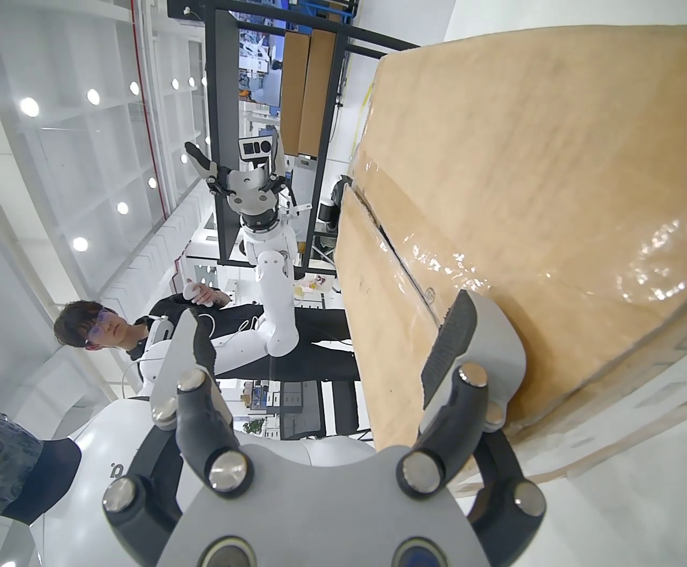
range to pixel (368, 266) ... 9.1 in.
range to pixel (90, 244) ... 119.6 in.
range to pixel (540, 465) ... 4.8 in.
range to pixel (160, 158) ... 156.4 in.
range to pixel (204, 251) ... 173.4 in.
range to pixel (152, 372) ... 21.1 in.
